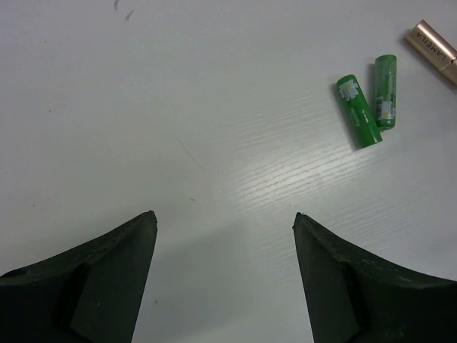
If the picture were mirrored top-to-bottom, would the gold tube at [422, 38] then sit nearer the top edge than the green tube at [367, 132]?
no
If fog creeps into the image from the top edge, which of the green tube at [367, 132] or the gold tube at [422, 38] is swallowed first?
the gold tube
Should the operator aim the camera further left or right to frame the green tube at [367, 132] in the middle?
right
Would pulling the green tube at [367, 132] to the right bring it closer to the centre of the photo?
no
